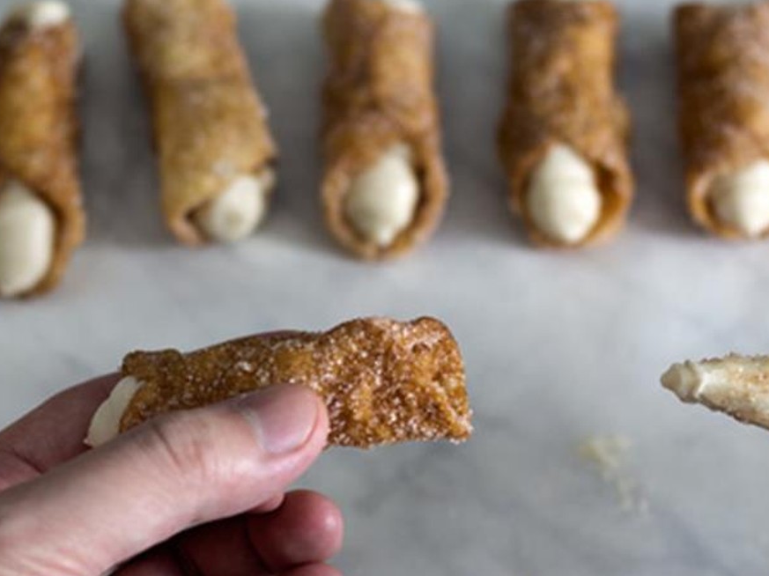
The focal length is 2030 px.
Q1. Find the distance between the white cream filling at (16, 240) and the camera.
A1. 64.8 cm

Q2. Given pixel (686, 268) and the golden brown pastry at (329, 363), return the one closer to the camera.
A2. the golden brown pastry at (329, 363)

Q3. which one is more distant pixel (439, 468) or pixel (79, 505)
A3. pixel (439, 468)

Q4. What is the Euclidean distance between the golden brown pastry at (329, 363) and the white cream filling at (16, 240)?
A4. 18.1 cm

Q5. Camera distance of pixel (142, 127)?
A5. 69.2 cm

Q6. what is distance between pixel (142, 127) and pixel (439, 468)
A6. 16.3 cm

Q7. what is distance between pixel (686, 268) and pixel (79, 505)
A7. 27.2 cm

